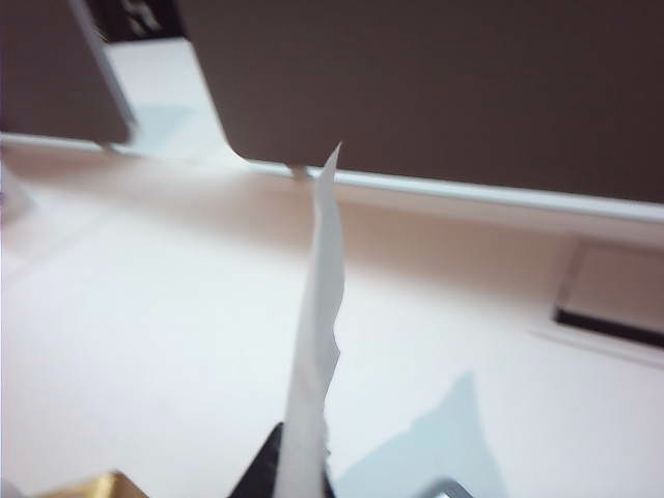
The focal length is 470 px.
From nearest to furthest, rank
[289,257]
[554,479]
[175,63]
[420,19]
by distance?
[554,479], [420,19], [289,257], [175,63]

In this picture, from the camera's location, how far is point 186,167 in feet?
2.153

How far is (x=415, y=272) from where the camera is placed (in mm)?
382

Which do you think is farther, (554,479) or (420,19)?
(420,19)

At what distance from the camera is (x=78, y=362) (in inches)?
14.70

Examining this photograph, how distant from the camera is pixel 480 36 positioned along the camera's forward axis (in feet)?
1.141

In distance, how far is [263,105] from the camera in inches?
20.04

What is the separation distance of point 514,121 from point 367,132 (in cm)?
13.9

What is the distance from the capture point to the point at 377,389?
297 millimetres

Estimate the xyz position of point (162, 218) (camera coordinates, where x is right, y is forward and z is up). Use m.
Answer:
(-0.204, 0.549, 0.034)

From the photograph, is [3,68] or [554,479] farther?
[3,68]

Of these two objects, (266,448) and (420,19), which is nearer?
(266,448)

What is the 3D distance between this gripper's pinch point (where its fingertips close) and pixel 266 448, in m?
0.010

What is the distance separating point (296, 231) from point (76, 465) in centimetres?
25.9

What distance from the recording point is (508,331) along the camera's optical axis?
31.4 cm

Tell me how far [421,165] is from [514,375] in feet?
0.743

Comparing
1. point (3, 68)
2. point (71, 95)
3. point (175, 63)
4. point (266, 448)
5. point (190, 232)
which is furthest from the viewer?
point (175, 63)

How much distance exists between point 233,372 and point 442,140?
263 mm

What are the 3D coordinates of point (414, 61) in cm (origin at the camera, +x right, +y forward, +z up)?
(6.3, 38.7, 15.2)

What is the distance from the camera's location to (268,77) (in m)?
0.480

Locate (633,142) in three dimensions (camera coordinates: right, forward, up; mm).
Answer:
(211, 338, 75)

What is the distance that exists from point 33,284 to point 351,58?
0.388 m

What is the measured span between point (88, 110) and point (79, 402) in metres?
0.514

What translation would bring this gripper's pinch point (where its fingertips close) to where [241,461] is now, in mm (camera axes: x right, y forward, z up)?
(-47, 179, -87)

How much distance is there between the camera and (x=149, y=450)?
293 mm

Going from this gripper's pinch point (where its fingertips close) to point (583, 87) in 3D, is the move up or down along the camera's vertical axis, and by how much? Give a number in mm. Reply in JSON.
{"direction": "up", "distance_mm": 149}

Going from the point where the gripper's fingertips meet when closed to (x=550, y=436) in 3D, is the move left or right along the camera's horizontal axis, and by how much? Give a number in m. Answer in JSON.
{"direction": "right", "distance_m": 0.121}
